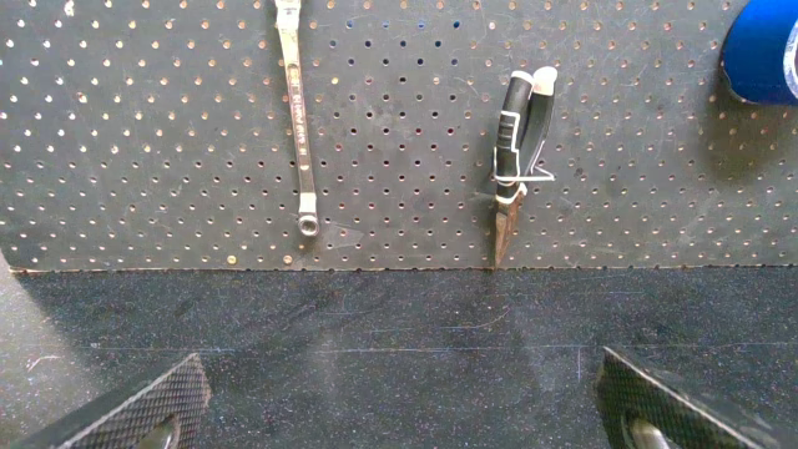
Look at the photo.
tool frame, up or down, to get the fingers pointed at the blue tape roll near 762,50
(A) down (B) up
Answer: (B)
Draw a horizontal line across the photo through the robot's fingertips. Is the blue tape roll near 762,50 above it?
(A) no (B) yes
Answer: (B)
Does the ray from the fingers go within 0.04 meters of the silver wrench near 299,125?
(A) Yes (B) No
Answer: (B)
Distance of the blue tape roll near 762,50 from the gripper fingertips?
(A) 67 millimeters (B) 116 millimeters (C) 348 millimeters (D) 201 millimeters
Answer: (C)
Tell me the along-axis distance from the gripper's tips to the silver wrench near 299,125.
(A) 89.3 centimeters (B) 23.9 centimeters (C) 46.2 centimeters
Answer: (B)
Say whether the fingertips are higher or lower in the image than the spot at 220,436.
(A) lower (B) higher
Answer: (B)
